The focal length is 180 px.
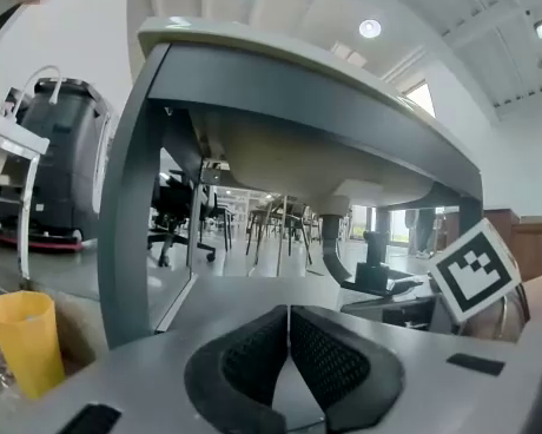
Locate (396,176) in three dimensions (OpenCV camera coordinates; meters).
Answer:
(0.216, -0.072, 0.261)

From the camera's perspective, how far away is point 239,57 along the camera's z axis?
139 millimetres

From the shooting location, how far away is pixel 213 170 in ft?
1.595

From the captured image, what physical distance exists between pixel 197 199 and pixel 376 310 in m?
0.452

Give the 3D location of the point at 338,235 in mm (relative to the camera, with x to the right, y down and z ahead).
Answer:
(147, 40, 366)

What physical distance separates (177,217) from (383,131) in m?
1.278

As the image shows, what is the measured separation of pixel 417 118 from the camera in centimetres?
19.5

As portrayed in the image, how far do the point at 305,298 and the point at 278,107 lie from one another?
0.351 m

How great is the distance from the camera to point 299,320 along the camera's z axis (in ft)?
0.293

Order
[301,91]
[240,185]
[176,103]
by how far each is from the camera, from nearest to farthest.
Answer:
[176,103] → [301,91] → [240,185]

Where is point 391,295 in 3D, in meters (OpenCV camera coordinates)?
(0.140, 0.093, 0.171)

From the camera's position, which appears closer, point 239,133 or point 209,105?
point 209,105

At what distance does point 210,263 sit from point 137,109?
1.212 metres

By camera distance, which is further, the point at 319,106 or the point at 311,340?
the point at 319,106

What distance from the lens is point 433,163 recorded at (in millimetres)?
209

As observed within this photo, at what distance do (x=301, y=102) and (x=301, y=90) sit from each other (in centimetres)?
1.4

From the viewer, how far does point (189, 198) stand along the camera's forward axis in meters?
1.048

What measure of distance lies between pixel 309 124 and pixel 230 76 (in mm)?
88

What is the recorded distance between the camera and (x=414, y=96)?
3.306 meters

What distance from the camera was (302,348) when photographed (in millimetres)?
85

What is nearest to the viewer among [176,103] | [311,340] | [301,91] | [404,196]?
[311,340]

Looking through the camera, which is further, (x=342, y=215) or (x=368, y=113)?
(x=342, y=215)

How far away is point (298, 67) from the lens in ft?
0.504
